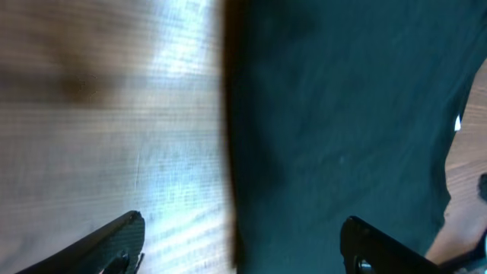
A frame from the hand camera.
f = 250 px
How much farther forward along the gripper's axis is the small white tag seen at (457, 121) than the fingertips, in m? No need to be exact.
0.17
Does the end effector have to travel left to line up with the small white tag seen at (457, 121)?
No.
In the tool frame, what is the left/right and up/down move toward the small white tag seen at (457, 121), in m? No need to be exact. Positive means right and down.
0.23, 0.03
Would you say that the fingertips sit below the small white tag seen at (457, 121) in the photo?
Yes.
